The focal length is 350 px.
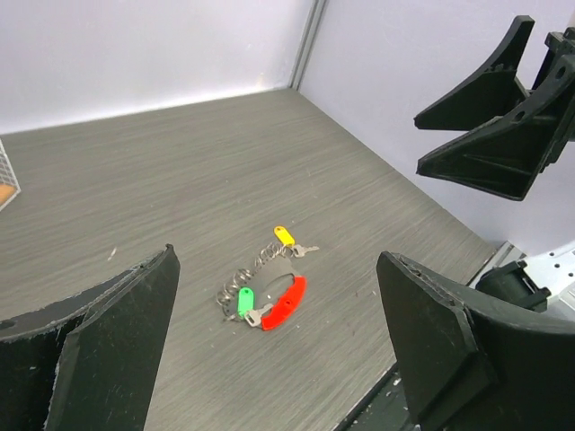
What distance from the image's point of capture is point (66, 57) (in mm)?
615

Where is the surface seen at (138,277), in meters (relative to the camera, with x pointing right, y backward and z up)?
(-0.047, -0.111, -0.019)

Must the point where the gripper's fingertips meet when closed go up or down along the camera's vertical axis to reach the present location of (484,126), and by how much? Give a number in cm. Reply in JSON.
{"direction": "up", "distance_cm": 8.4}

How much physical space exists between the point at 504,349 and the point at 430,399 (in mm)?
42

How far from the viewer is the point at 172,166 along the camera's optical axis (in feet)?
2.202

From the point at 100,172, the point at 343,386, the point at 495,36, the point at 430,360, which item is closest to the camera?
the point at 430,360

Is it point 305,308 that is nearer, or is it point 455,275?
point 305,308

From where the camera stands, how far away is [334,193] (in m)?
0.751

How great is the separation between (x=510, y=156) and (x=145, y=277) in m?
0.260

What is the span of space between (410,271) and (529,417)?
0.054 metres

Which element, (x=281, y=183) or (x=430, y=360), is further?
(x=281, y=183)

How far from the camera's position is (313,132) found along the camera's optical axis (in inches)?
35.50

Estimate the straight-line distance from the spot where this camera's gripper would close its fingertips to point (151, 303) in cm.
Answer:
5.4

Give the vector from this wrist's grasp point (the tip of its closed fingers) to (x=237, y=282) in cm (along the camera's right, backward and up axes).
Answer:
(-7.3, -38.6, -8.0)

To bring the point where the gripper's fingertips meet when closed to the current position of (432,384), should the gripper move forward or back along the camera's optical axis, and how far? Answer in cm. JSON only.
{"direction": "back", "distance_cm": 5.2}

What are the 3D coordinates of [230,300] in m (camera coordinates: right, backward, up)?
(-0.084, -0.512, -0.120)

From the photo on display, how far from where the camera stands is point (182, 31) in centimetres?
73.0

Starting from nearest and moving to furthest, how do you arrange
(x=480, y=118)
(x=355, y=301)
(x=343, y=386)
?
(x=480, y=118)
(x=343, y=386)
(x=355, y=301)

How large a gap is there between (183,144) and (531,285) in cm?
65.3

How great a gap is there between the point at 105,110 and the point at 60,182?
222 mm

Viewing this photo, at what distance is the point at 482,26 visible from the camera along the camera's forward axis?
692 millimetres

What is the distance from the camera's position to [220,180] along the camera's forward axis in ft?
2.241

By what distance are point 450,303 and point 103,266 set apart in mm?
509

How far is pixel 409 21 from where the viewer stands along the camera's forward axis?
785 mm

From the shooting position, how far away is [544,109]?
8.66 inches

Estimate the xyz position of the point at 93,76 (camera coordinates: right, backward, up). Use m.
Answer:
(-0.372, -0.668, 0.270)

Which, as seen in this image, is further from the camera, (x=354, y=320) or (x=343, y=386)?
(x=354, y=320)
